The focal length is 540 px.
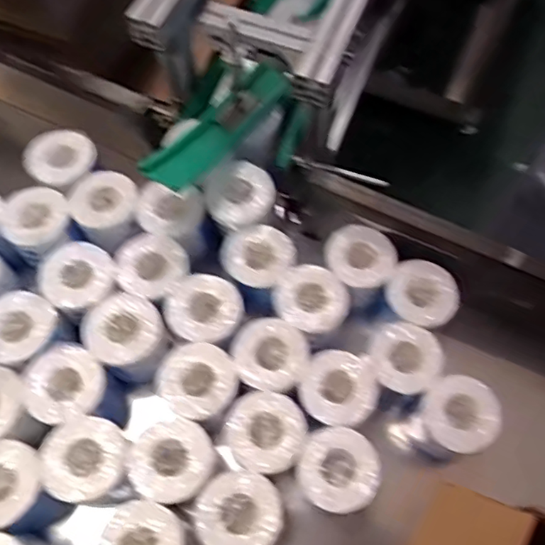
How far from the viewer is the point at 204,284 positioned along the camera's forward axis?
0.757 m

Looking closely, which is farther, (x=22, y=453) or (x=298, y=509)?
(x=298, y=509)

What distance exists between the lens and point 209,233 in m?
0.839

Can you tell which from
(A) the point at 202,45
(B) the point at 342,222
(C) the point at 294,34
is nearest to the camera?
(C) the point at 294,34

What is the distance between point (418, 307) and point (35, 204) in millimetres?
579

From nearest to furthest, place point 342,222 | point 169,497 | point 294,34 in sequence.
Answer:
point 169,497
point 294,34
point 342,222

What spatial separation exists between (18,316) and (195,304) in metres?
0.232

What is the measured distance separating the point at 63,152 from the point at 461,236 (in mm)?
615

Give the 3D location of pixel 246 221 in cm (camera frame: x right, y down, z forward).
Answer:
(-3.7, -7.4, 79.0)

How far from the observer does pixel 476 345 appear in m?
0.995

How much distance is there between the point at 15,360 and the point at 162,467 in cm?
23.8

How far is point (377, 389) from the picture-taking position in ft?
2.286

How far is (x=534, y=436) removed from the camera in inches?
34.50

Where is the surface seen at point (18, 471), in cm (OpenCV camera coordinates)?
(-29.8, 23.4, 64.8)

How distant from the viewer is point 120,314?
732 mm

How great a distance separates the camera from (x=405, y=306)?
760mm

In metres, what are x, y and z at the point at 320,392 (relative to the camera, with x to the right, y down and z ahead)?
(0.062, 0.154, 0.692)

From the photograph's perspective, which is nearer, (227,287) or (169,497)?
(169,497)

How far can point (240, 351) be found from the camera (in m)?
0.714

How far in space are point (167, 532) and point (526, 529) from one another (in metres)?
0.387

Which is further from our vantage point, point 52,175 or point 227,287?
point 52,175

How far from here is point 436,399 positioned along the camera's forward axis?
0.704m

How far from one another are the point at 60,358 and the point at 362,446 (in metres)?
0.400
